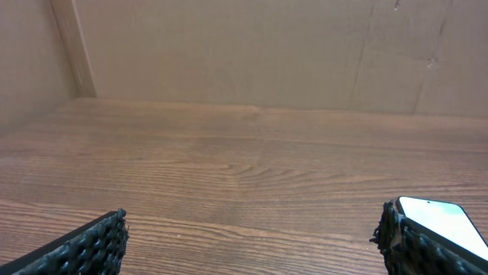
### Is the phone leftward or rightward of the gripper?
Right

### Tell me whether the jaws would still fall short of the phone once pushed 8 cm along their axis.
Yes

